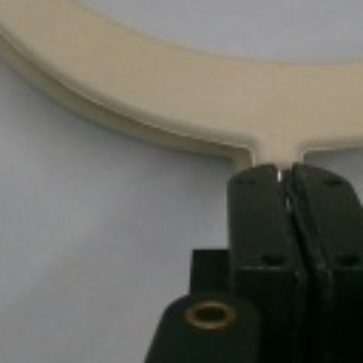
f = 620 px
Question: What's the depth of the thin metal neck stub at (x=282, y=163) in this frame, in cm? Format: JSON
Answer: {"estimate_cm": 10}

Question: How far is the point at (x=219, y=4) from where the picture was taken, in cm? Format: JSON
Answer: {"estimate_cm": 15}

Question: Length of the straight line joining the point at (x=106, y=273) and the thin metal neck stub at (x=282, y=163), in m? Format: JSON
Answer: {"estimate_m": 0.04}

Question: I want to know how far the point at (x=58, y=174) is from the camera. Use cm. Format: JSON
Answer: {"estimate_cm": 13}

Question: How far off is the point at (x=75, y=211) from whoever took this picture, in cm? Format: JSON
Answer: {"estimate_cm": 13}

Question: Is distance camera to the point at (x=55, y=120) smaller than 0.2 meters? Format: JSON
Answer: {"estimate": true}

